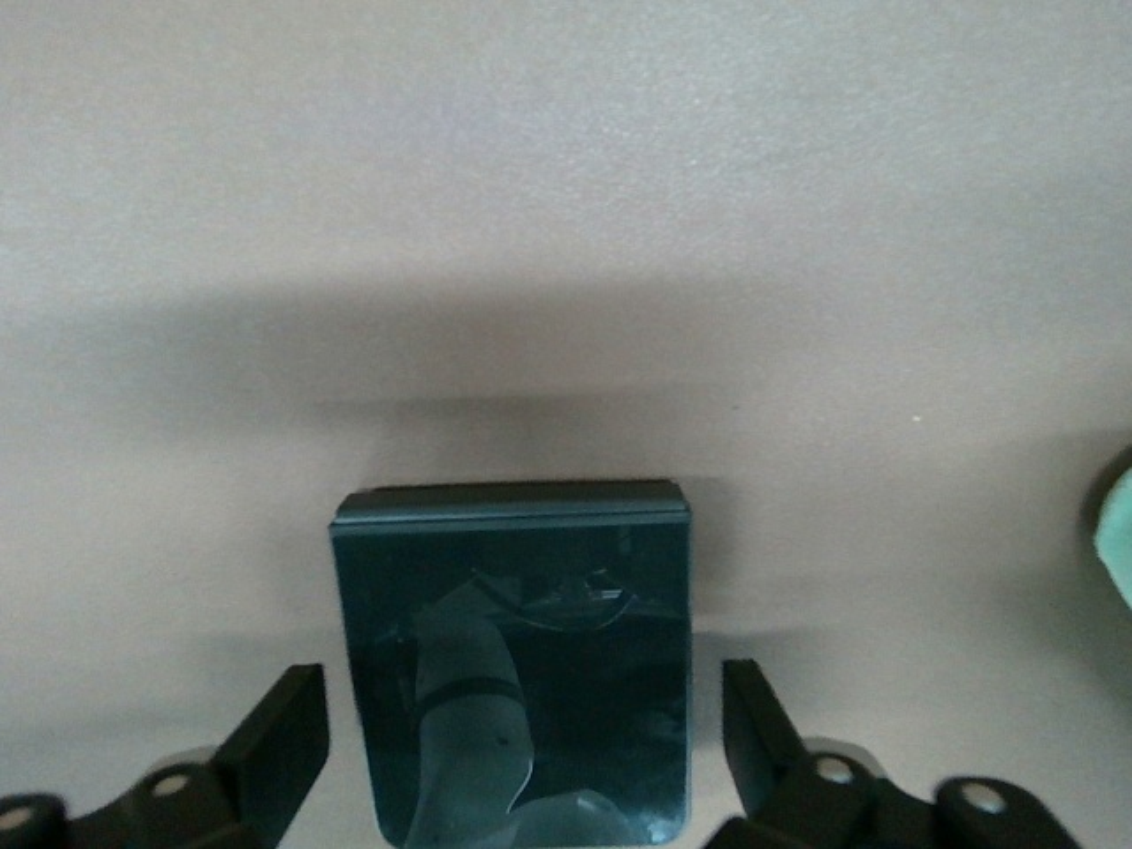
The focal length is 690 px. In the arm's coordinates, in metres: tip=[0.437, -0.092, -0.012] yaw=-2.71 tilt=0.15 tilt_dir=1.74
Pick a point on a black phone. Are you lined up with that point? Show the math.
Black phone: at (515, 658)
Going straight down, the gripper lands at: (525, 676)
Gap right in the image ≈ 0.001 m
Gap up in the image ≈ 0.022 m
Image right, in the arm's axes = (cos(yaw), sin(yaw)) = (cos(-2.71), sin(-2.71)) = (-0.908, -0.418)
Image up, in the arm's axes = (-sin(yaw), cos(yaw)) = (0.418, -0.908)
Move = gap right × image right + gap up × image up = 0.001 × (-0.908, -0.418) + 0.022 × (0.418, -0.908) = (0.008, -0.020) m
Target = tip + move = (0.437, -0.092) + (0.008, -0.020) = (0.445, -0.112) m
Distance to move = √(0.008² + (-0.020)²) = 0.022 m
Lined up (within 0.02 m)? 0.022 ≥ 0.02, so no
